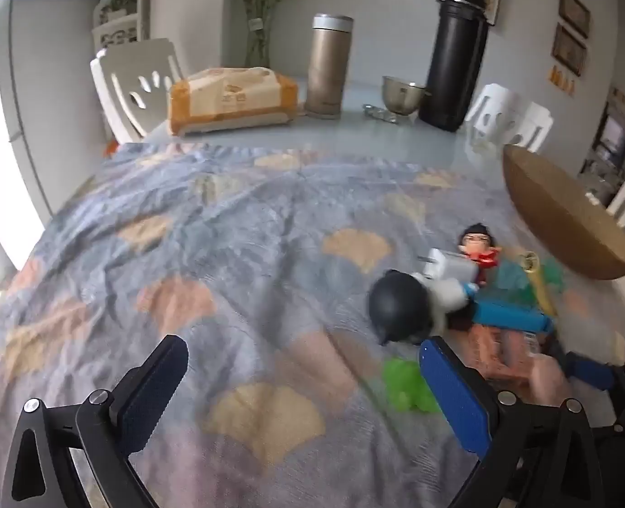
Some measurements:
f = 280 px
In camera coordinates, point column 252, row 407 has a depth of 4.1 inches.
The depth of point column 210, row 309 is 5.0 inches.
Of point column 500, row 145 and point column 195, row 464, the one with the larger depth is point column 500, row 145.
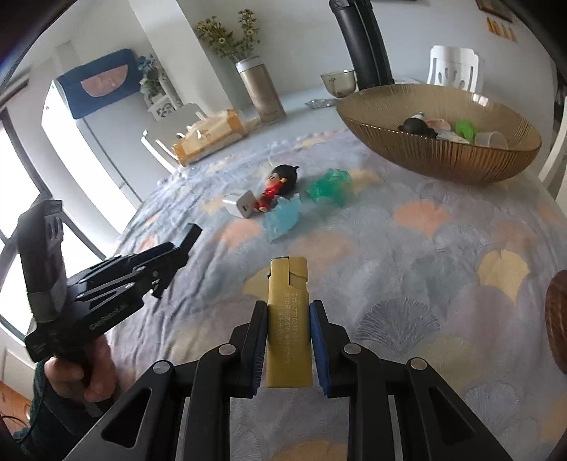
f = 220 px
In camera coordinates, point column 428, row 132 has a depth of 8.3 inches.
The depth of point column 323, row 166 is 10.5 inches.
Of point column 255, row 249 and point column 262, row 284, the one with the larger depth is point column 255, row 249.
